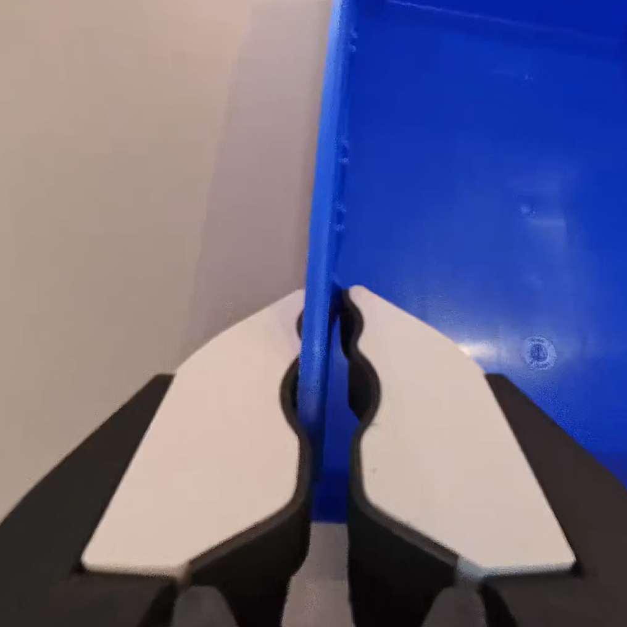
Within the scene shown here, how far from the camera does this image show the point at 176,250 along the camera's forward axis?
0.219 meters

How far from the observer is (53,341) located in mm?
198

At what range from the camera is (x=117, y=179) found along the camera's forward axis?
0.754ft

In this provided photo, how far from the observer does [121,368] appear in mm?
196

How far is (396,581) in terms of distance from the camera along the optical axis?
0.228ft

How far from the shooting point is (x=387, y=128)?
0.254 metres

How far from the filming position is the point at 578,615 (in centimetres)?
5.5

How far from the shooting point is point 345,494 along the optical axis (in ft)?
0.443
